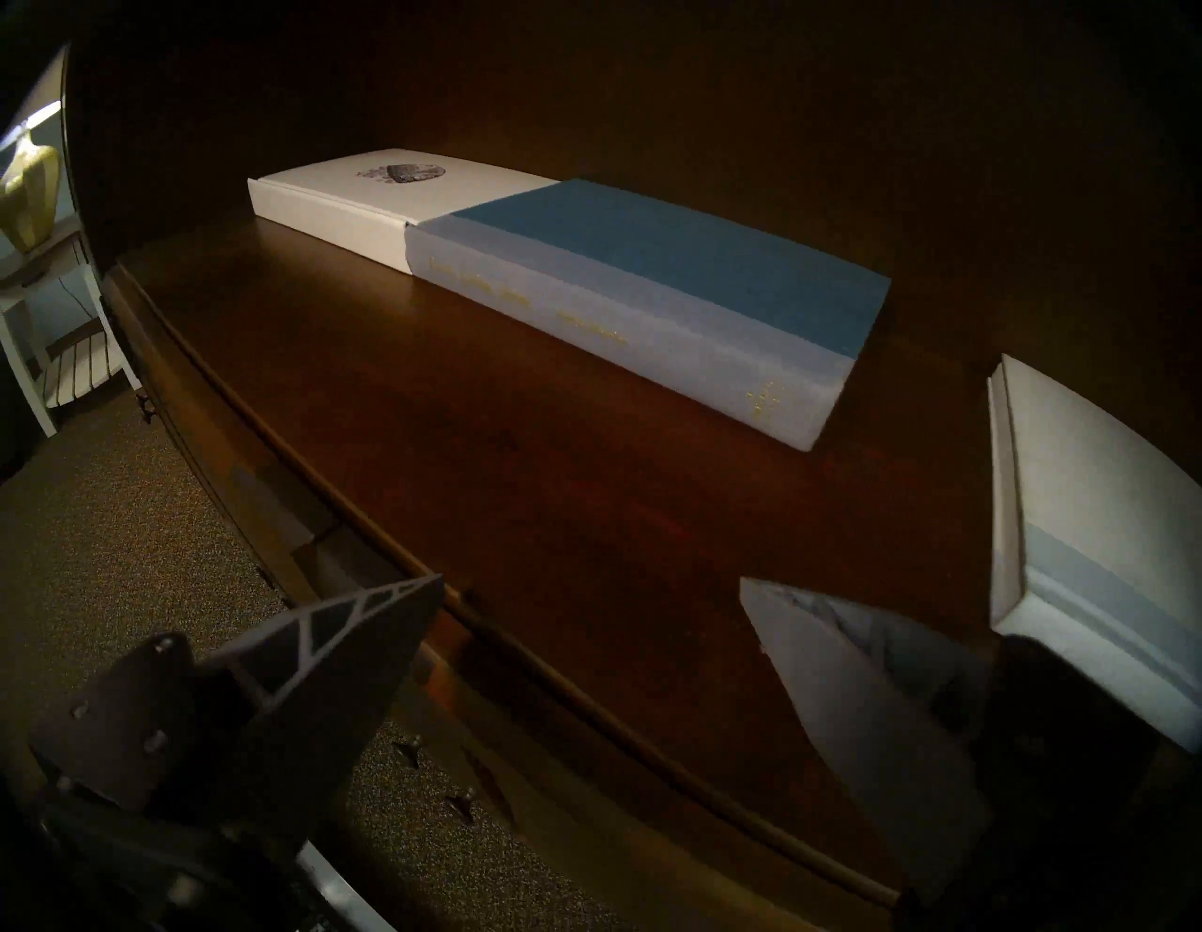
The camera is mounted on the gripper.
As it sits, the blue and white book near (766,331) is 3.1cm tall.
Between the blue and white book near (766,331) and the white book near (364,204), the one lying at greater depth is the white book.
